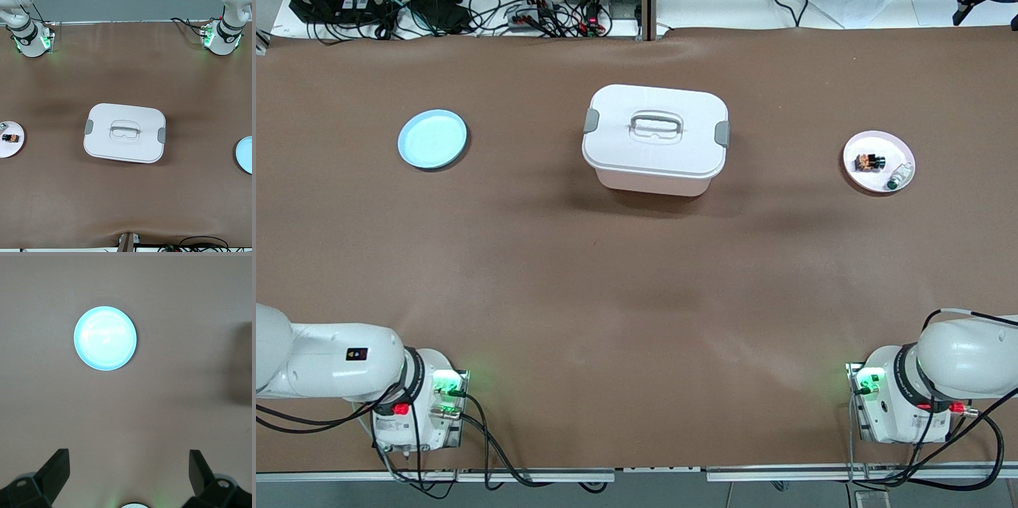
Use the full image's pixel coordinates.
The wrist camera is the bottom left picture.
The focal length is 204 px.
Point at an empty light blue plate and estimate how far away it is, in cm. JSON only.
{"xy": [104, 338], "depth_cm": 60.5}
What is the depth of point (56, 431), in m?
0.674
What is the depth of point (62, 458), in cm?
13.8
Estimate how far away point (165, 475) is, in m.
0.694
